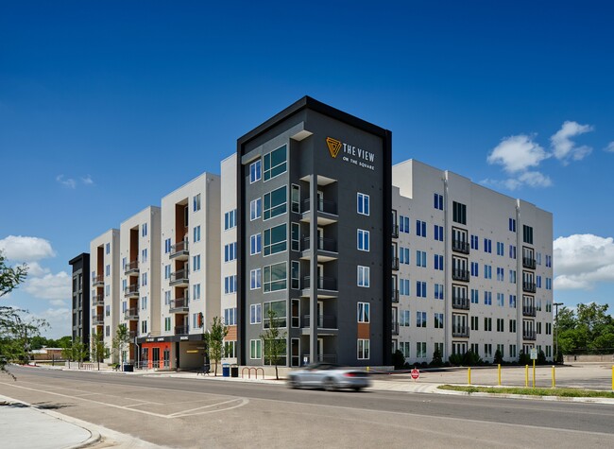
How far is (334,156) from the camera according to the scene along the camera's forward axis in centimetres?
5203

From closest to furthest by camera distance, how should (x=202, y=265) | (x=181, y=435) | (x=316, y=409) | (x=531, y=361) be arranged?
(x=181, y=435), (x=316, y=409), (x=202, y=265), (x=531, y=361)

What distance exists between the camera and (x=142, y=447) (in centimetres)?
1298

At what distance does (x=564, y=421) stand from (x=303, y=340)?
1373 inches

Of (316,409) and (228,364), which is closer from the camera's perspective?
(316,409)

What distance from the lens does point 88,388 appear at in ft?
112

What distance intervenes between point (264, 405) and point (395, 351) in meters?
38.9

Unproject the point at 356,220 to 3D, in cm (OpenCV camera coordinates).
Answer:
(435, -33, 5306)

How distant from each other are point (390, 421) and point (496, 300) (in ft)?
201

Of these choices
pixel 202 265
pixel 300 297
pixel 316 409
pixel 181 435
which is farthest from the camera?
pixel 202 265

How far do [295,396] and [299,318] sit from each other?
23.6 meters

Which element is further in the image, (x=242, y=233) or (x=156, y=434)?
(x=242, y=233)

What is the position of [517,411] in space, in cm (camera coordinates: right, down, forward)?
(651, 580, 1875)

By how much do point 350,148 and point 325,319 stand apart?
1518 centimetres

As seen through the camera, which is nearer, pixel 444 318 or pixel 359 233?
pixel 359 233

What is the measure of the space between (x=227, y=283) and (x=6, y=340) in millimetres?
38206

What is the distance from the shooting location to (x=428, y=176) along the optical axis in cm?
6488

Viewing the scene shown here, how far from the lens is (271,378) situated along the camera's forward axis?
46281 millimetres

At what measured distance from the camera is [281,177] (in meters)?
51.5

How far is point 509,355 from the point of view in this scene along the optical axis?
74812 millimetres

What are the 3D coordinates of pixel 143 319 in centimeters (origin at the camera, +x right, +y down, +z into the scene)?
(-2150, 1252, 7938)

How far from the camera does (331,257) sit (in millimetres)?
50469

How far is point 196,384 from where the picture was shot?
37375 millimetres
